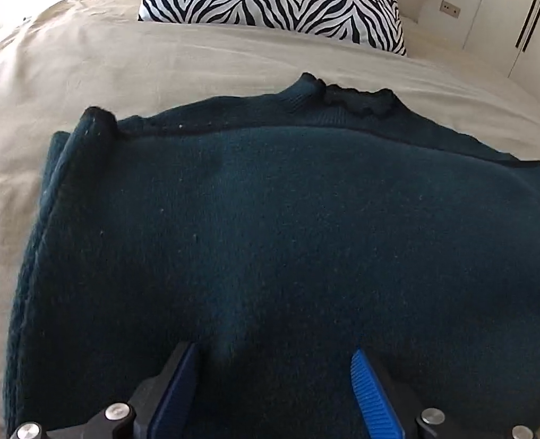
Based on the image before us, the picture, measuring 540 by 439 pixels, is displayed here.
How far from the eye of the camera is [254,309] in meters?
0.120

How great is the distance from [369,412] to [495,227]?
0.163m

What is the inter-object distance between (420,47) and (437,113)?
617 mm

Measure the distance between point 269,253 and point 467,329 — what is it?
10.0cm

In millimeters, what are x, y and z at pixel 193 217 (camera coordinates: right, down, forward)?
(-36, -2, 150)

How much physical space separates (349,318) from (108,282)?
99 mm

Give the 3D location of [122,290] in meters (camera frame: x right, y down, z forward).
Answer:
(-0.059, 0.027, 0.117)

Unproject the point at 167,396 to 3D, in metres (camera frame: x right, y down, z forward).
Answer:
(-0.028, 0.047, 0.076)

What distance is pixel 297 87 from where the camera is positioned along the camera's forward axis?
0.275 meters

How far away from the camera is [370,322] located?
0.404 feet

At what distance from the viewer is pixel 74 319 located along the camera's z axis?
0.103 metres

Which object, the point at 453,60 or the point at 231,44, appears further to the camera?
the point at 453,60

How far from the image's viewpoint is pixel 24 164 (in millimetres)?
177

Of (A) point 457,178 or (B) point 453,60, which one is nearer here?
(A) point 457,178

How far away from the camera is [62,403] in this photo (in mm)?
82

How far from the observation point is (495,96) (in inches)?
22.15

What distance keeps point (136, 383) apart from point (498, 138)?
1.575 ft

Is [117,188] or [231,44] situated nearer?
[117,188]

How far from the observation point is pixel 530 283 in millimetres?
151

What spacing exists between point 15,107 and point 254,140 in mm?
255

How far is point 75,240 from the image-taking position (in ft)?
0.413

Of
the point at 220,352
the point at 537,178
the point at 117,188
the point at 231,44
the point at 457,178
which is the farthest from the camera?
the point at 231,44

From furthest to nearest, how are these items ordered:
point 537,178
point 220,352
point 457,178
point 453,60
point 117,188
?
point 453,60
point 537,178
point 457,178
point 117,188
point 220,352
